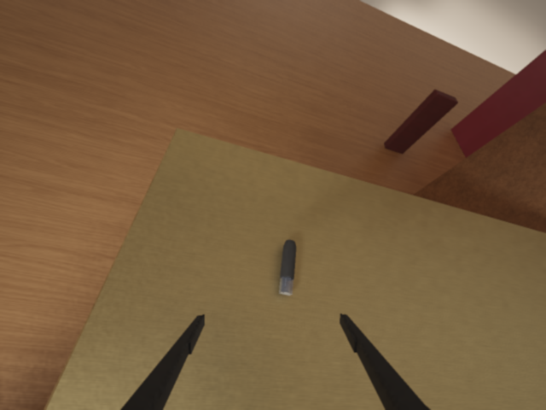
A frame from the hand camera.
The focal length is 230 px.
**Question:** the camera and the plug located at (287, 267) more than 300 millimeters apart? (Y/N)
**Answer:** N.

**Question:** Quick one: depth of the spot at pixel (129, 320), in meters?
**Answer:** It's about 0.184 meters away.

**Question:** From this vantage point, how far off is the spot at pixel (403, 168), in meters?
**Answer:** It's about 1.528 meters away.

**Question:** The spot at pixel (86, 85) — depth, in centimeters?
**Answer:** 108.7 centimeters.

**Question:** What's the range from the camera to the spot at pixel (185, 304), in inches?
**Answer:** About 7.9 inches from the camera.

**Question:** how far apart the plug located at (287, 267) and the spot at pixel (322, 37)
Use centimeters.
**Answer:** Somewhere around 272.1 centimeters.

